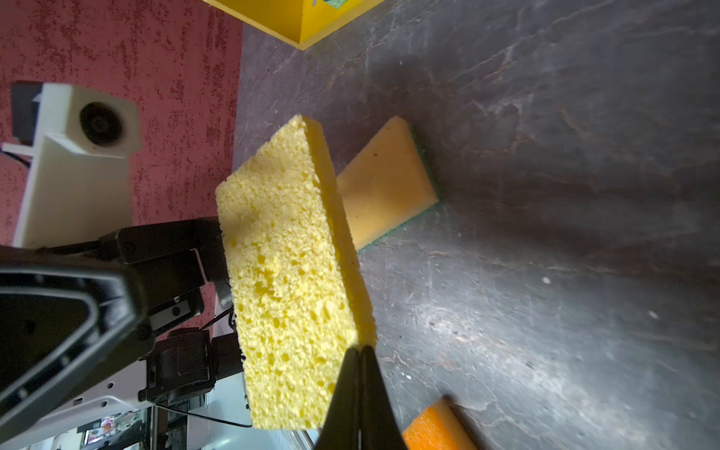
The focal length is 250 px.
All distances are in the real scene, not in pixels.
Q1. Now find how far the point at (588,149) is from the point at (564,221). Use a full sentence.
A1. From the point at (564,221) to the point at (588,149) it is 0.03 m.

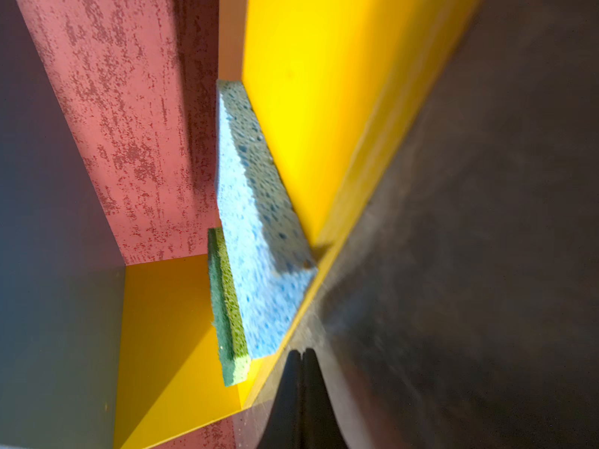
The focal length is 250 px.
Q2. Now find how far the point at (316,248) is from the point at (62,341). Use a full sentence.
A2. From the point at (62,341) to the point at (316,248) it is 0.19 m.

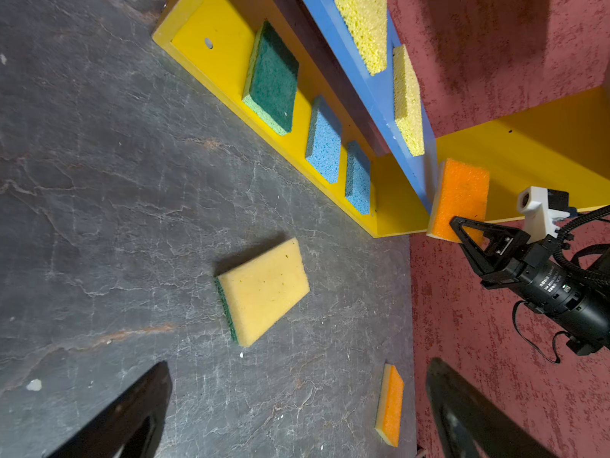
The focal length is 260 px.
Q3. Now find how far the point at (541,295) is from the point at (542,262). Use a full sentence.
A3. From the point at (542,262) to the point at (541,295) it is 0.04 m.

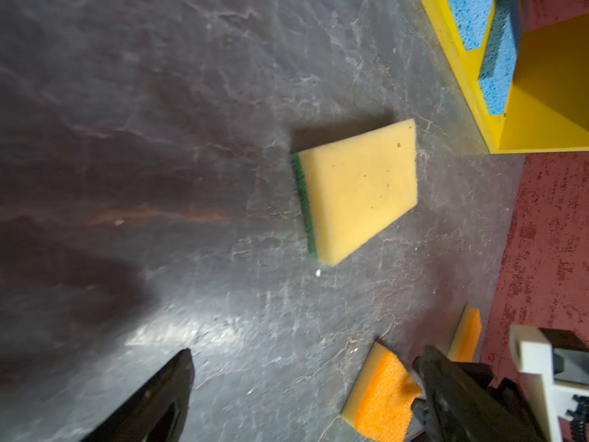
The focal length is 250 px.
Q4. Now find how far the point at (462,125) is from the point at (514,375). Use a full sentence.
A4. From the point at (514,375) to the point at (462,125) it is 0.60 m.

